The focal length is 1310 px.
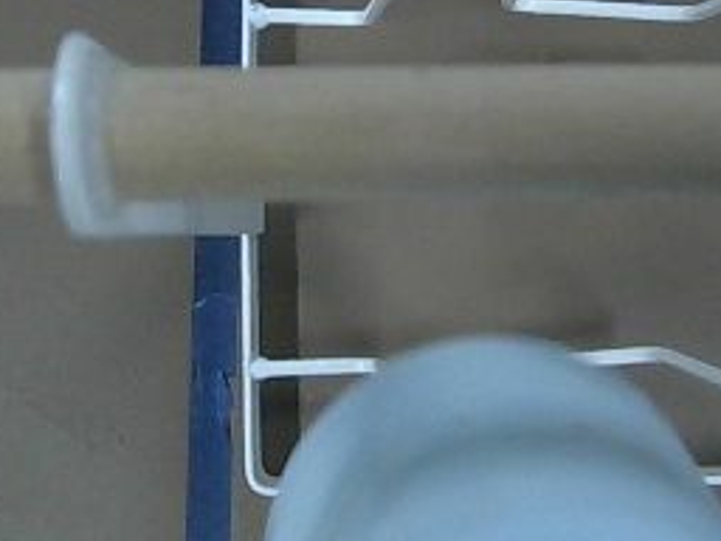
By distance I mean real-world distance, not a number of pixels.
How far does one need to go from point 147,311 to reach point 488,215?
80 mm

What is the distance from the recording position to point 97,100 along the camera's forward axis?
123 mm

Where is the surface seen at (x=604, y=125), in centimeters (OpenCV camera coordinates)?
(2.3, -1.4, 12.2)

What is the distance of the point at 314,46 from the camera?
0.296 m

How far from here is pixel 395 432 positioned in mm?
184

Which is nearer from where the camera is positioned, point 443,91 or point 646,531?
point 443,91

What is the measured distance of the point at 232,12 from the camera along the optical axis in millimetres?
298

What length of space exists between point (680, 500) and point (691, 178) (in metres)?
0.049

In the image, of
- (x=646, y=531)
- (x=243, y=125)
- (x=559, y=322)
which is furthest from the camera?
(x=559, y=322)

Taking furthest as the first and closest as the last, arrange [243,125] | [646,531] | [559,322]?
[559,322] > [646,531] > [243,125]

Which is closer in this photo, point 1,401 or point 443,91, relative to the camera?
point 443,91

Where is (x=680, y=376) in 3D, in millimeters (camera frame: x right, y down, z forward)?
(72, 24, 296)

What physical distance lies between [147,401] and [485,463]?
154 millimetres

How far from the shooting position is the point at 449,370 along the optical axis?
20.2 cm

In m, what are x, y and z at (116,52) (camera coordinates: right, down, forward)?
(-0.055, -0.050, 0.300)

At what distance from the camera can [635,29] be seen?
29.5 cm

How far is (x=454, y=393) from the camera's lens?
0.190 metres

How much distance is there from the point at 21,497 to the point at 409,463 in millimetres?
159

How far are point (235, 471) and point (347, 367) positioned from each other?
0.117 ft

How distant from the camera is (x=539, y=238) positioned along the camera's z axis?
29.7 centimetres

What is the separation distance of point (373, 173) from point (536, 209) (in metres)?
0.177

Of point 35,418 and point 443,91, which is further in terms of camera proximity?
point 35,418

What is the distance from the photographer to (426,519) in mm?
151
